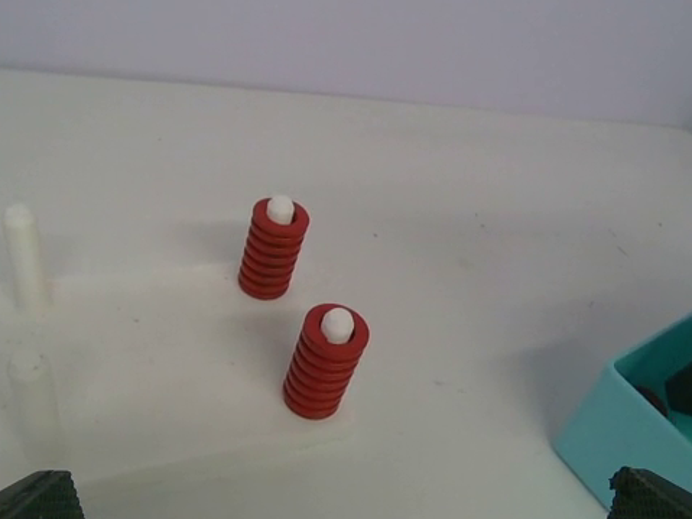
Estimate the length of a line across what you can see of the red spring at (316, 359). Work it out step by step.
True span ≈ 2.7 cm
Endpoints: (295, 352), (352, 371)
Span in the image = √((352 - 295)² + (371 - 352)²) = 60 px
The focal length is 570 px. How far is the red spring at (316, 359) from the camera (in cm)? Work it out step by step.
Distance from the camera = focal length · true span / span in the image = 570 · 2.7 / 60 = 25.6 cm
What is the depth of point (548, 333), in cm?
38.2
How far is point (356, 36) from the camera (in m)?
0.50
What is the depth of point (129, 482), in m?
0.24
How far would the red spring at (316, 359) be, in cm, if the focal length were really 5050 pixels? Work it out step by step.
Distance from the camera = focal length · true span / span in the image = 5050 · 2.7 / 60 = 227.2 cm
